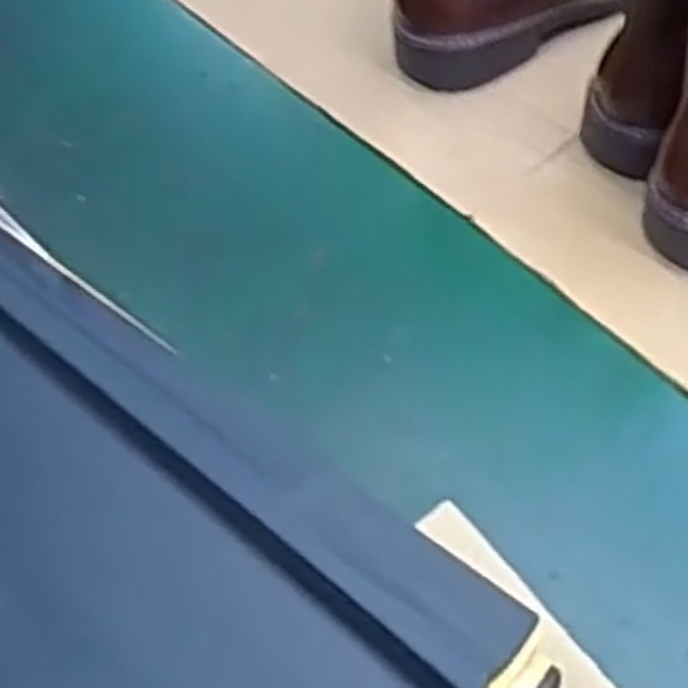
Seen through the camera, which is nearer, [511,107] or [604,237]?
[604,237]

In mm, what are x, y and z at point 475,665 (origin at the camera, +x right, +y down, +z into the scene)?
(34, 81, 273)

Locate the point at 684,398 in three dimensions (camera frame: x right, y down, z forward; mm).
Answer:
(166, 27, 499)

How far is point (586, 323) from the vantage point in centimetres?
53.2

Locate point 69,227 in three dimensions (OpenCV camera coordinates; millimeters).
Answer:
(-149, -65, 590)

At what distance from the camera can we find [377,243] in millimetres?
573

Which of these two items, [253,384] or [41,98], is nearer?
[253,384]

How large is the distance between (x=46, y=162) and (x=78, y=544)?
1.212ft

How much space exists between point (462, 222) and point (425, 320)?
67mm

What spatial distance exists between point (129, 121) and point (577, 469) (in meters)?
0.347

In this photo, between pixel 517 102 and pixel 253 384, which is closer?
pixel 253 384

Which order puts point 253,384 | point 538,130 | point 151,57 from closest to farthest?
point 253,384 → point 538,130 → point 151,57

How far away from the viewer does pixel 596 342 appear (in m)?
0.525

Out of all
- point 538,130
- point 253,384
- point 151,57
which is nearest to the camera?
point 253,384

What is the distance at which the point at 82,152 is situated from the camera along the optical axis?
63.2cm

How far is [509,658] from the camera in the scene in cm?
27.4

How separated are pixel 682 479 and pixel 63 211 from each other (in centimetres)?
36.3

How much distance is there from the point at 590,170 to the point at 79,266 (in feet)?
0.945

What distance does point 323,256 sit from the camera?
0.571 meters

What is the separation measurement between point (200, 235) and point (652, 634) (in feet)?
1.020

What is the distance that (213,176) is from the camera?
2.007 feet

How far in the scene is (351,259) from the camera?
0.568m

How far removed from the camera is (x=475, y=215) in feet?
1.894
